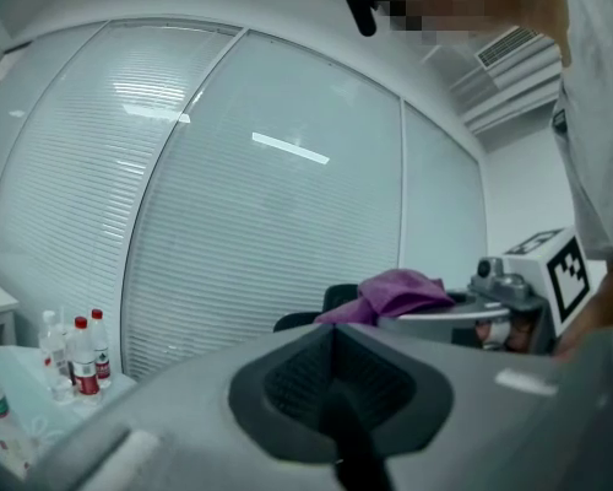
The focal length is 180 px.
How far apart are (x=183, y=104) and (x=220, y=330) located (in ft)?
3.033

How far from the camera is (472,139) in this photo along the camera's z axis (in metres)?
1.290

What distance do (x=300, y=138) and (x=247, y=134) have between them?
23.6 cm

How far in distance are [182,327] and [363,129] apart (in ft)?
3.981

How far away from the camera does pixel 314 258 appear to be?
726 mm

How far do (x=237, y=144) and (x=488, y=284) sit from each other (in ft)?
2.754

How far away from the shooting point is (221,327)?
0.605 m

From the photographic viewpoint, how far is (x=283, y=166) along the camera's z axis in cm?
71.9

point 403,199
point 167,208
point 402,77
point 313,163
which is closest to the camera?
point 167,208

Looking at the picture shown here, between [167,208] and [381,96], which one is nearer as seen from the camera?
[167,208]

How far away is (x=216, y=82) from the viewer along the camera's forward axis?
25.45 inches

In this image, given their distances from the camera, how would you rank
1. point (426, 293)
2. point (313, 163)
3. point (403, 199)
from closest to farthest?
1. point (426, 293)
2. point (313, 163)
3. point (403, 199)

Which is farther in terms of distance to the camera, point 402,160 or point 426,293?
point 402,160

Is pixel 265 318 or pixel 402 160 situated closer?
pixel 265 318

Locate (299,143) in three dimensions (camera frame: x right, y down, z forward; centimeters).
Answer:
(-3.6, -45.2, 74.8)

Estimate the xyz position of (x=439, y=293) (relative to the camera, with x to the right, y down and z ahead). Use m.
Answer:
(0.107, 0.041, 0.127)

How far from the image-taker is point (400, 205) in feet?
2.910

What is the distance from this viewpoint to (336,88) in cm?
83.8

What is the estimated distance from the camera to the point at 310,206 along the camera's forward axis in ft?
2.428

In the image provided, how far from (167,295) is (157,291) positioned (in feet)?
0.127

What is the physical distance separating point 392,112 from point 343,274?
108.5 centimetres

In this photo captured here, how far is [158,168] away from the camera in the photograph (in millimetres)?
574

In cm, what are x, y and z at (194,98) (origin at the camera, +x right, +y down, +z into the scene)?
(-51.2, -63.3, 61.5)
